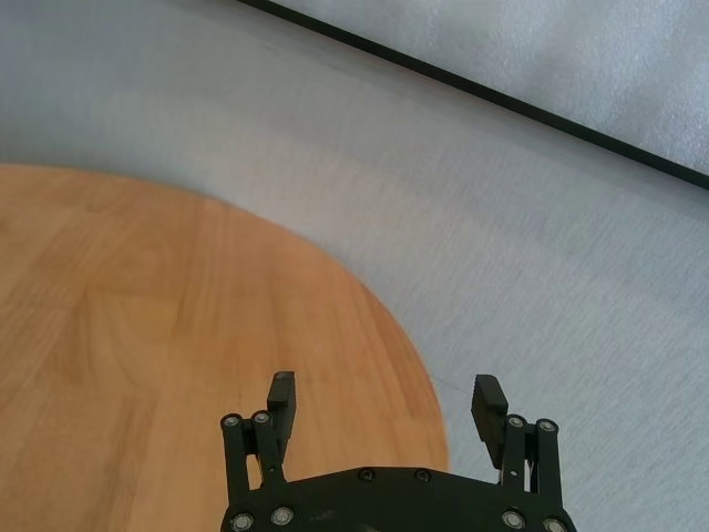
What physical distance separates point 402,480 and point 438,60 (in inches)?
16.95

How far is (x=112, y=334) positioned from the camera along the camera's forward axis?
33.3 cm

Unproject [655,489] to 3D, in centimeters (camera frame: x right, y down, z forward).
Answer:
(40.8, 29.9, 58.7)

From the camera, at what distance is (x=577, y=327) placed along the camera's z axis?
1.739 ft

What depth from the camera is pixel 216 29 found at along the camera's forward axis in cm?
50.9

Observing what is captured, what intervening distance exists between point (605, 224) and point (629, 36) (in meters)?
0.185

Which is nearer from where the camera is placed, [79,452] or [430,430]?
[79,452]

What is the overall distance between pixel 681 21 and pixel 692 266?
0.245m

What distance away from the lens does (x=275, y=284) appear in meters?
0.465

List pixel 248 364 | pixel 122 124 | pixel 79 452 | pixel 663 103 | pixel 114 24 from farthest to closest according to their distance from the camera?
pixel 122 124 → pixel 114 24 → pixel 663 103 → pixel 248 364 → pixel 79 452

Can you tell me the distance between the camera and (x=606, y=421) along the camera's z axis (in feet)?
1.862

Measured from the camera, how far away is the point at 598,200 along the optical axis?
0.468m

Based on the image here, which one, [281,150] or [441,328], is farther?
[441,328]

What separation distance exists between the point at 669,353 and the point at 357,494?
0.554m

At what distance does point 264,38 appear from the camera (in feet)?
1.634

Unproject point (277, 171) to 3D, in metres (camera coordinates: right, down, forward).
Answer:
(-0.098, -0.124, 0.559)

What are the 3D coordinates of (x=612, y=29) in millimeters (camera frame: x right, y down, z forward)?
(232, -215, 389)

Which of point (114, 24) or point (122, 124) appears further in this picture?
point (122, 124)

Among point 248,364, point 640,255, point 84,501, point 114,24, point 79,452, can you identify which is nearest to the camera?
point 84,501

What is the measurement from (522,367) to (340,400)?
31.9cm

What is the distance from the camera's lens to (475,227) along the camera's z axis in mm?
518

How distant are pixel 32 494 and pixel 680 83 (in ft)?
1.857

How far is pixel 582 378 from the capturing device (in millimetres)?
554
